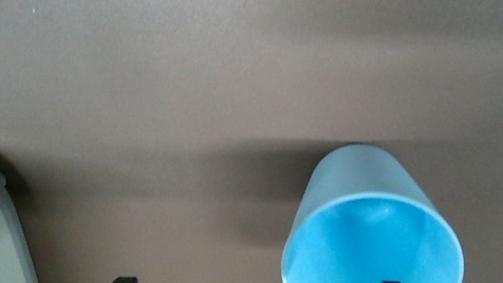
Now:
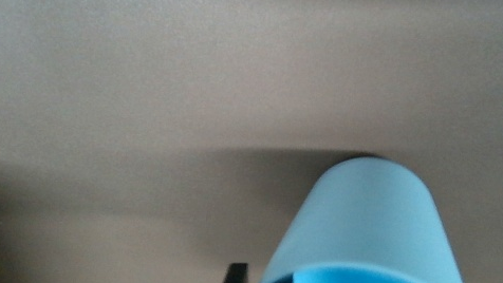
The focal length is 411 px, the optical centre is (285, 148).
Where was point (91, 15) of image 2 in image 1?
[140, 38]
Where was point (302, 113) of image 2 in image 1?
[299, 115]
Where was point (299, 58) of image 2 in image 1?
[297, 73]
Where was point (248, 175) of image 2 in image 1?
[255, 167]
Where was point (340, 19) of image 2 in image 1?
[328, 44]
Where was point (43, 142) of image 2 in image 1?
[90, 138]
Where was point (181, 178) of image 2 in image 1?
[200, 169]
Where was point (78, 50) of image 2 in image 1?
[127, 65]
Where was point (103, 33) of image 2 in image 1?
[147, 52]
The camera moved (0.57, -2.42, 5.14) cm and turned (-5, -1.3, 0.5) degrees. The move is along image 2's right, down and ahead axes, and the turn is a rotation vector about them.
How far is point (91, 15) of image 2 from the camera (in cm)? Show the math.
Match in image 1: (140, 38)
Lens distortion: small
Corrected for the turn = (140, 38) rotated by (5, 1.3, -0.5) degrees = (145, 1)
Shift in x = 145 - 91 = 54 px
Pixels from centre = 145 - 285 = -140 px
Depth = (focal length · move right - pixels from centre · move ahead) / shift = (411 · 0.57 - (-140) · 5.14) / 54 = (234.27 - (-719.6)) / 54 = 953.87 / 54 = 17.7 cm
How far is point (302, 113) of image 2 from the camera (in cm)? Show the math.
Match in image 1: (299, 115)
Lens distortion: small
Corrected for the turn = (299, 115) rotated by (5, 1.3, -0.5) degrees = (308, 78)
Shift in y = 78 - 113 = -35 px
Pixels from centre = 78 - 148 = -70 px
Depth = (focal length · move down - pixels from centre · move ahead) / shift = (411 · (-2.42) - (-70) · 5.14) / (-35) = (-994.62 - (-359.8)) / (-35) = -634.82 / (-35) = 18.1 cm
